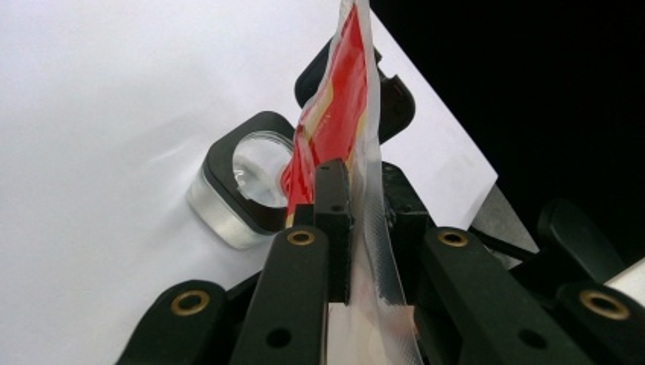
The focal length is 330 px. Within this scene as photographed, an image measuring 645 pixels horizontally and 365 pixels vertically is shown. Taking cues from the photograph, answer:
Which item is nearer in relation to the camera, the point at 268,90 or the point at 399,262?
the point at 399,262

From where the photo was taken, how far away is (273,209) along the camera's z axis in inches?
8.53

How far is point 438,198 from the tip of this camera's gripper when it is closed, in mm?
344

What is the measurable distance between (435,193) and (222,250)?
277mm

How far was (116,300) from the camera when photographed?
0.746 ft

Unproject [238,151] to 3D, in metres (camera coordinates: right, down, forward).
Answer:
(-0.058, -0.022, 0.227)

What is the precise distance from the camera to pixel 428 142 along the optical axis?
450mm

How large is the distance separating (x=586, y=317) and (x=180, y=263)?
0.26 m

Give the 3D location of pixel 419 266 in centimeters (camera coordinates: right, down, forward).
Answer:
(2.3, 2.0, 8.0)

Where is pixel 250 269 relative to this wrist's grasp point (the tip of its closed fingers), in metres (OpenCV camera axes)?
(-0.071, 0.072, 0.169)

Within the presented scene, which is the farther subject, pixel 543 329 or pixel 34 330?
pixel 34 330

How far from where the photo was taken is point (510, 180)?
1034 millimetres

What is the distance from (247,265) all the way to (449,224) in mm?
266

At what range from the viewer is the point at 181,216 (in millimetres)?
266

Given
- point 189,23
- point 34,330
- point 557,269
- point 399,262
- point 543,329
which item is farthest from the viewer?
point 557,269

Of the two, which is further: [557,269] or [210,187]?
[557,269]

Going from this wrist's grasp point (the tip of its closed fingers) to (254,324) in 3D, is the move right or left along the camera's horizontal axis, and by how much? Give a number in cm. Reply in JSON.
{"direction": "left", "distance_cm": 2.1}

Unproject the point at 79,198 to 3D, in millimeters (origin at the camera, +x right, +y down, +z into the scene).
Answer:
(-175, 11, 236)

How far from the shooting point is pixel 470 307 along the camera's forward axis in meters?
0.06

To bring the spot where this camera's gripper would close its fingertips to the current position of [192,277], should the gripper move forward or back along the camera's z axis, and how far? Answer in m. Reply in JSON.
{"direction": "forward", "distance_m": 0.149}

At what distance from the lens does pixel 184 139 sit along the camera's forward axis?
0.29 m

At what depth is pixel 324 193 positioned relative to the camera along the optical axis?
0.09 m

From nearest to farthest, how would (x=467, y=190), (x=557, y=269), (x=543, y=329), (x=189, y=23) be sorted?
(x=543, y=329)
(x=189, y=23)
(x=557, y=269)
(x=467, y=190)

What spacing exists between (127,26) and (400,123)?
0.857 ft

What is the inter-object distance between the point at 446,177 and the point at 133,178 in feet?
1.21

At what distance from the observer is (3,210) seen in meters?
0.21

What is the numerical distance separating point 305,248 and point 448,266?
2.9 centimetres
